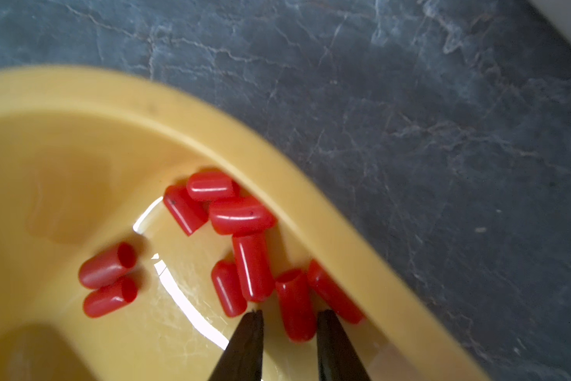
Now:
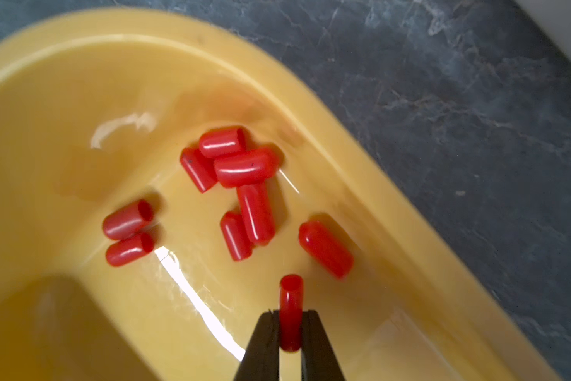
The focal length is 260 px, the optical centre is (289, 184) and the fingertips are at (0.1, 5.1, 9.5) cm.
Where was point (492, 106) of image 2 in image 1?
[516, 132]
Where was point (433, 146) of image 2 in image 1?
[449, 178]
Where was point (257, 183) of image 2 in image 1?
[256, 233]
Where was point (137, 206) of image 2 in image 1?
[117, 252]
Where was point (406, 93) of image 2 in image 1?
[418, 118]
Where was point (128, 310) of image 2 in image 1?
[111, 362]
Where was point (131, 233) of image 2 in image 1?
[111, 281]
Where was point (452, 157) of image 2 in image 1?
[470, 190]
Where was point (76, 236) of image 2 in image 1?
[50, 284]
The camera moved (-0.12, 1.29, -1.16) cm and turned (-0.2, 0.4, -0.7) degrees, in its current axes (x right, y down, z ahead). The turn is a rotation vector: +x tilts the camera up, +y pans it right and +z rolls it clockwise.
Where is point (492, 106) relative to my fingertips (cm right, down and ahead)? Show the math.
Match in image 1: (516, 132)
Lens distortion: small
Corrected for the turn = (516, 132) rotated by (0.2, -0.4, 0.7) degrees = (514, 134)
Shift in y = 134 − 106 = 28 px
Pixels from centre = 134 − 184 = -50 px
Depth = (focal length × move down − pixels from centre × move ahead) / shift = (260 × 1.29 − (-50) × (-1.16)) / 28 = (335.4 − 58) / 28 = 277.4 / 28 = 9.9 cm
Right of the camera ≈ 7.8 cm
Down from the camera ≈ -2.8 cm
Offset = (right, down, depth) − fingertips = (7.8, -2.8, 9.9) − (0.1, 5.1, 9.5) = (7.7, -7.9, 0.4) cm
Between the fingers? no
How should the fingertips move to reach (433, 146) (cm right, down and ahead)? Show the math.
Match in image 1: (449, 178)
Lens distortion: small
Corrected for the turn = (449, 178) rotated by (0.2, -0.4, 0.7) degrees = (447, 179)
Shift in y = 179 − 146 = 33 px
Pixels from centre = 179 − 184 = -5 px
Depth = (focal length × move down − pixels from centre × move ahead) / shift = (260 × 1.29 − (-5) × (-1.16)) / 33 = (335.4 − 5.8) / 33 = 329.6 / 33 = 10.0 cm
Right of the camera ≈ 5.5 cm
Down from the camera ≈ -1.3 cm
Offset = (right, down, depth) − fingertips = (5.5, -1.3, 10.0) − (0.1, 5.1, 9.5) = (5.4, -6.4, 0.5) cm
Between the fingers? no
